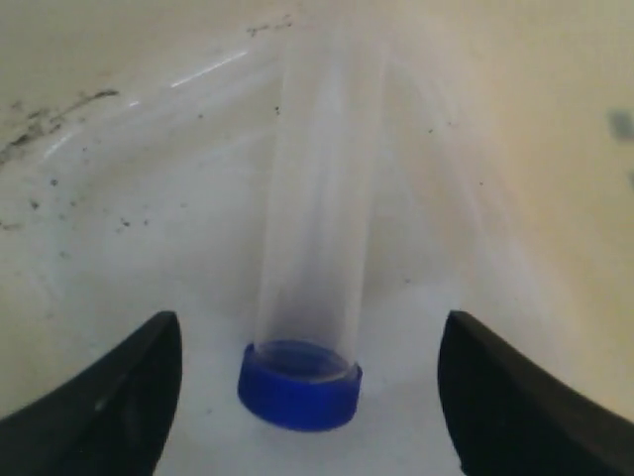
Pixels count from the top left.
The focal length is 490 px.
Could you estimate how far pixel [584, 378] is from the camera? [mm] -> About 156 millimetres
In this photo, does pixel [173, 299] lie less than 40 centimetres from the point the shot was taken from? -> Yes
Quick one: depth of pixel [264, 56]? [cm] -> About 14.8 centimetres
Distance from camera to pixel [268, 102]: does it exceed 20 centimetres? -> No
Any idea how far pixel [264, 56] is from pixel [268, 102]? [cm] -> About 1.4 centimetres
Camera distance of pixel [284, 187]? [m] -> About 0.153 metres
